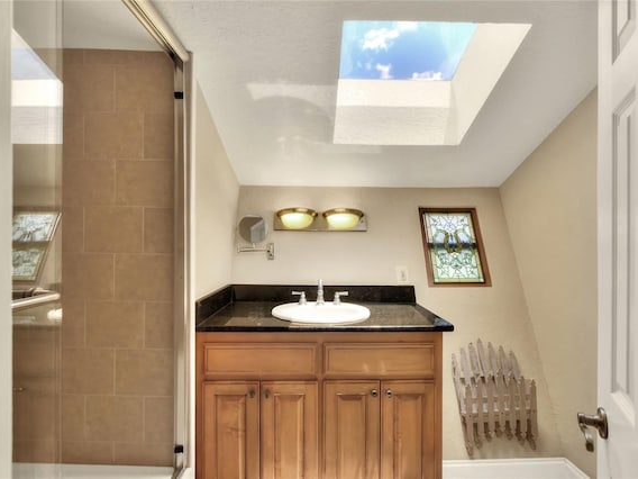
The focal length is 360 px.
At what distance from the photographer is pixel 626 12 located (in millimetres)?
650

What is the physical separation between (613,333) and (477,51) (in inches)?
59.8

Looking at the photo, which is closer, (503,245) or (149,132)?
(149,132)

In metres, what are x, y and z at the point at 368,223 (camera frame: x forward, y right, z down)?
(2.48, 0.35, -0.11)

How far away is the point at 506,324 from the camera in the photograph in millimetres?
2325

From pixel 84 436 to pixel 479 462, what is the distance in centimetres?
211

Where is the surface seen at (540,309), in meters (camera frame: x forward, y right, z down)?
(2.16, 1.38, 0.44)

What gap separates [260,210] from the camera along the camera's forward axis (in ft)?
8.16

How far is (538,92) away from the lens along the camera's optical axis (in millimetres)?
1683

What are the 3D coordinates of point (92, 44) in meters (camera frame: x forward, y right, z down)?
(1.57, -0.96, -0.83)

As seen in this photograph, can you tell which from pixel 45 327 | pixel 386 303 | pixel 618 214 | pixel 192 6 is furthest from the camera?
pixel 386 303

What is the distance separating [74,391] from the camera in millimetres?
1618

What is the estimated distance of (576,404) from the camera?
191cm

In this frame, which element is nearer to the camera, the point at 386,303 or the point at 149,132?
the point at 149,132

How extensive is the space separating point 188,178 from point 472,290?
6.24 ft

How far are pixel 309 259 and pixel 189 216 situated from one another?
1.03 metres

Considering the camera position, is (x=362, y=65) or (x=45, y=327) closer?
(x=45, y=327)

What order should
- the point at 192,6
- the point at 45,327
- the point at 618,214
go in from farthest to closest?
the point at 192,6 > the point at 45,327 > the point at 618,214

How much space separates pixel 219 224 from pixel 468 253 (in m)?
1.70

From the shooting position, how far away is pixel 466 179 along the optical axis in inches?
94.8

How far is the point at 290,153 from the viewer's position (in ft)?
7.16

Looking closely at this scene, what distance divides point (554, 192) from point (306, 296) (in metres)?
1.60

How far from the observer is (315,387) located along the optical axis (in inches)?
68.0
